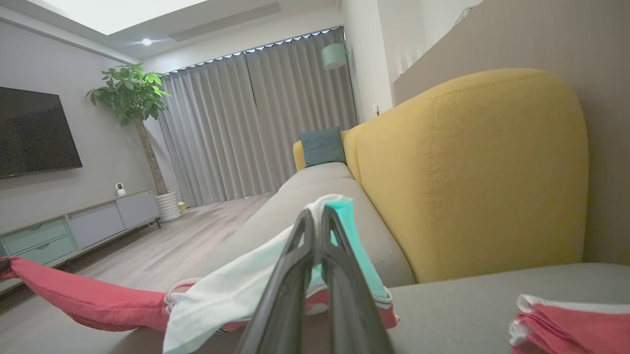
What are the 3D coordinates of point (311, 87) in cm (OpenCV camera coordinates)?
(-6.0, -160.3, 354.1)

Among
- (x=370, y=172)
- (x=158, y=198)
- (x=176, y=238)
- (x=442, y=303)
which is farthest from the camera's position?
(x=158, y=198)

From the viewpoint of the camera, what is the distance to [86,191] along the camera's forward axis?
2.361m

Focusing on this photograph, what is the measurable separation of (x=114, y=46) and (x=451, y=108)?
168.74 inches

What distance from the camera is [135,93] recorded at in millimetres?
2852

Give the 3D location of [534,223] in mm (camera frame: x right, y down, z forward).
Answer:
(393, 49, 423)

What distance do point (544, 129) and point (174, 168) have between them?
4339mm

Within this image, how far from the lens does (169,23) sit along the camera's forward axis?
289.3cm

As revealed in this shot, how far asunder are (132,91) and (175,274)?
2.529 metres

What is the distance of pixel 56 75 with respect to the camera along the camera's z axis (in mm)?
2252

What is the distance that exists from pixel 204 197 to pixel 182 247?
2.049m

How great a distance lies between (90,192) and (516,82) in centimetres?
331.4

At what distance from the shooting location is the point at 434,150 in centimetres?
43.1

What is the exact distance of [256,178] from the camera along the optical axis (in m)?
3.850

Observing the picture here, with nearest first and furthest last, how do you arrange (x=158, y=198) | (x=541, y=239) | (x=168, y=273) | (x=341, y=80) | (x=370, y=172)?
(x=541, y=239) < (x=370, y=172) < (x=168, y=273) < (x=158, y=198) < (x=341, y=80)

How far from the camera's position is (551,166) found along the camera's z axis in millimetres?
401

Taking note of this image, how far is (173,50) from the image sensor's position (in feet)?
11.347

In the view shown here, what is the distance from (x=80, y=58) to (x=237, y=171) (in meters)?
2.196

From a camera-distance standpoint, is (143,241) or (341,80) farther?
(341,80)

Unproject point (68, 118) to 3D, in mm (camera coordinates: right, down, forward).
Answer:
(-2461, -779, 2313)

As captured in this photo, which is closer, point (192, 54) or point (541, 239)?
point (541, 239)

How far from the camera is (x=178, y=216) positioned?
11.098 feet

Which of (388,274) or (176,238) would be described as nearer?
(388,274)
